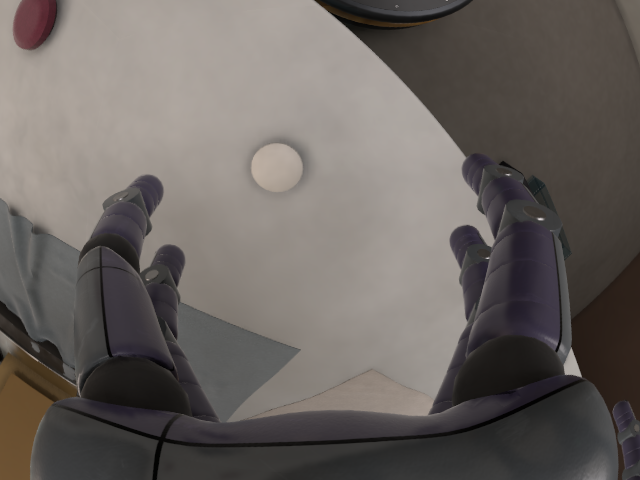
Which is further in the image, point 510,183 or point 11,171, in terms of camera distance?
point 11,171

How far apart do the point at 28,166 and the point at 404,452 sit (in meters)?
0.401

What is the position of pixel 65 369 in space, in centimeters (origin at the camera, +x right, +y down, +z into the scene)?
(-49.1, 25.0, 38.6)

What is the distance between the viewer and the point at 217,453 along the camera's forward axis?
27 millimetres

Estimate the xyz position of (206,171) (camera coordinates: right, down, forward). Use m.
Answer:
(-0.098, -0.059, 0.239)

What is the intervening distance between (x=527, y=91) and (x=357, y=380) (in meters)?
1.154

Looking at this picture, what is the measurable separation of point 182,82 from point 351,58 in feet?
0.437

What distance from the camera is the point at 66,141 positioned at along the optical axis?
207mm

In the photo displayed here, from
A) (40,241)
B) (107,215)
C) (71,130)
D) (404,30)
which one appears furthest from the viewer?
(404,30)

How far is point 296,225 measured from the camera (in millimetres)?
272

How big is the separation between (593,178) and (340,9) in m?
1.447

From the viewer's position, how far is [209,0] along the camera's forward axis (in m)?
0.161

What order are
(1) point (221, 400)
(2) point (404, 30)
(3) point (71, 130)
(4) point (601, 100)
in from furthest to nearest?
(4) point (601, 100) > (2) point (404, 30) > (1) point (221, 400) > (3) point (71, 130)

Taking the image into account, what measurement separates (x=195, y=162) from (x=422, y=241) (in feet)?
0.744

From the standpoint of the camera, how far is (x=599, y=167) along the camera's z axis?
1002 mm

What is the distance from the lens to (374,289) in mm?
320

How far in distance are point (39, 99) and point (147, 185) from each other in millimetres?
232

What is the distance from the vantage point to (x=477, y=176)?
0.402ft

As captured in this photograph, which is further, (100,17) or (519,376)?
(100,17)

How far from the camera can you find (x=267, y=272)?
301 millimetres

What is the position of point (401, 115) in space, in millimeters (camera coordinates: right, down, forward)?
(66, -100, 219)

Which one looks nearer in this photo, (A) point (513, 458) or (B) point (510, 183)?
(A) point (513, 458)

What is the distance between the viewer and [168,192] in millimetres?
247
